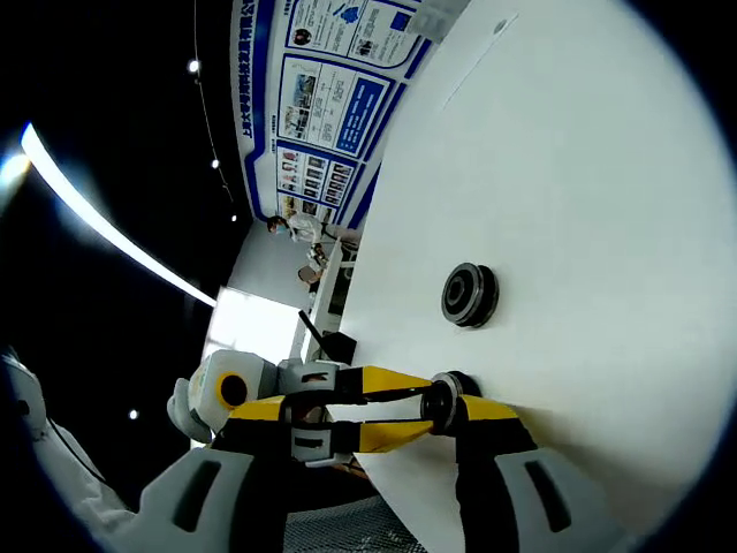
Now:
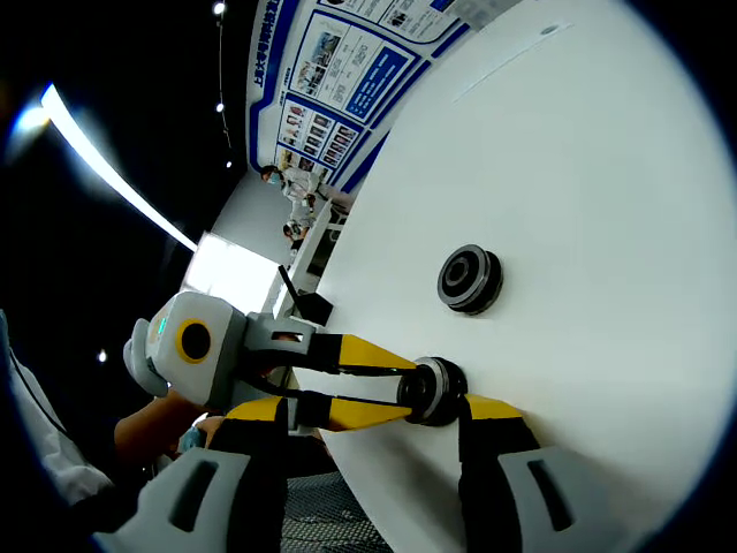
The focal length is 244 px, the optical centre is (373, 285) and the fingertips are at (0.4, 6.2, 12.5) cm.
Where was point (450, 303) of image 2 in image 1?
[455, 320]
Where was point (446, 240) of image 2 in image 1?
[442, 261]
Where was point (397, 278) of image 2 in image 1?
[408, 305]
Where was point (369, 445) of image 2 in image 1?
[403, 464]
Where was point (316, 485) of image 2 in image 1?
[358, 510]
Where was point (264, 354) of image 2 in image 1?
[297, 396]
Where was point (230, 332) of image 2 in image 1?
[264, 380]
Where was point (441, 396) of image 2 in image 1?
[456, 406]
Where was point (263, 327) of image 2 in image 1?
[293, 373]
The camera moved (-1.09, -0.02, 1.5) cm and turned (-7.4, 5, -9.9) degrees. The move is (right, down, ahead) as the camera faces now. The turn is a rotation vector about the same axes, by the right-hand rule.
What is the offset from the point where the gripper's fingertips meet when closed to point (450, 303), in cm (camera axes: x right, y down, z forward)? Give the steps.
In image 1: (455, 320)
Lens distortion: small
With the camera's turn undone = (455, 320) rotated by (7.4, -5, 9.9) degrees = (427, 299)
Disparity in x = 427 - 450 = -23 px
Pixels from centre = 427 - 373 = 54 px
Depth = (focal length · move right - pixels from centre · move ahead) / disparity = (244 · (-1.09) - 54 · 1.5) / (-23) = (-265.96 - 81) / (-23) = -346.96 / (-23) = 15.1 cm
Right of the camera ≈ 5.0 cm
Down from the camera ≈ 1.2 cm
From the fingertips = (right, down, depth) - fingertips = (5.0, 1.2, 15.1) - (0.4, 6.2, 12.5) = (4.6, -5.0, 2.6) cm
Between the fingers? no
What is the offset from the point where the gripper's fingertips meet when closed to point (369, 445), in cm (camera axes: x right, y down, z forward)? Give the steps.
In image 1: (403, 464)
Lens distortion: too large to triangulate
Depth ≈ 17.3 cm
Right of the camera ≈ -0.4 cm
Down from the camera ≈ 13.4 cm
From the fingertips = (right, down, depth) - fingertips = (-0.4, 13.4, 17.3) - (0.4, 6.2, 12.5) = (-0.8, 7.2, 4.8) cm
Between the fingers? no
